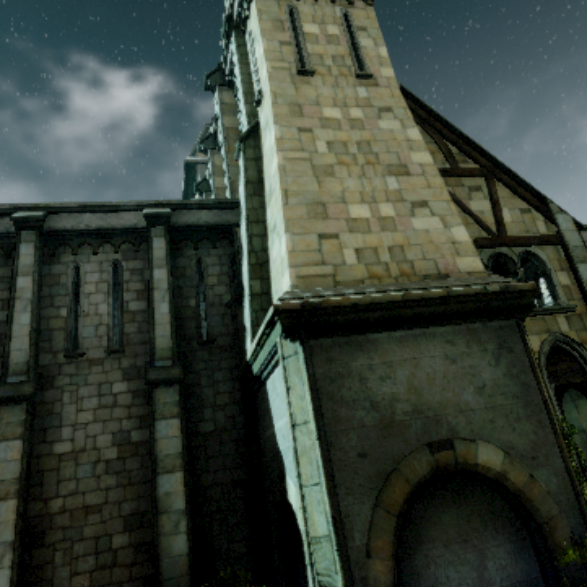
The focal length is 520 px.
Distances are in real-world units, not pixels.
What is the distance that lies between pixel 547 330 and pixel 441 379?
6.12 metres

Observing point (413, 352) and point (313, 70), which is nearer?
point (413, 352)

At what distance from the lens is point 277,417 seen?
1084cm

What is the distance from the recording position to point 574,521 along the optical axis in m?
9.00

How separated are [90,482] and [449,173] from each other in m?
12.3

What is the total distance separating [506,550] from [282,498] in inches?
164

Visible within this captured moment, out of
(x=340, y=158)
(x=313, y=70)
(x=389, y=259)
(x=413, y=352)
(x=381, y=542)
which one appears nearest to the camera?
(x=381, y=542)

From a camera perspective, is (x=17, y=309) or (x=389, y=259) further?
(x=17, y=309)

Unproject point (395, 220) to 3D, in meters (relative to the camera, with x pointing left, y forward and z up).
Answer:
(-2.24, 11.11, 1.65)

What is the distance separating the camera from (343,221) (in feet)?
35.5

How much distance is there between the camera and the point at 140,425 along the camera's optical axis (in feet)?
42.3

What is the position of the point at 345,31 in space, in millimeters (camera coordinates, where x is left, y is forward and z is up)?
(-1434, 13380, 7186)

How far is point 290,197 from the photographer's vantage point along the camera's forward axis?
35.5ft

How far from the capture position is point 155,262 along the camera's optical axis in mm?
14027

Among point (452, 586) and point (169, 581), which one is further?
point (169, 581)

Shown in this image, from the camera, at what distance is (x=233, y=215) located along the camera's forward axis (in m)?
15.3

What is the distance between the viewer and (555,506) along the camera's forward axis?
8.99 metres

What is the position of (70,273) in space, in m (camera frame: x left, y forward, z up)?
(5.85, 13.91, 0.62)

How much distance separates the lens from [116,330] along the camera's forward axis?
54.6 feet

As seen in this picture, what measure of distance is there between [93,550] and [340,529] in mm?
6304

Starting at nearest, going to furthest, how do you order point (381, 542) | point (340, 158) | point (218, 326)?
1. point (381, 542)
2. point (340, 158)
3. point (218, 326)

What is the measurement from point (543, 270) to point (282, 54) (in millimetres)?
9367

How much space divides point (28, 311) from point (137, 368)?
2.95 meters
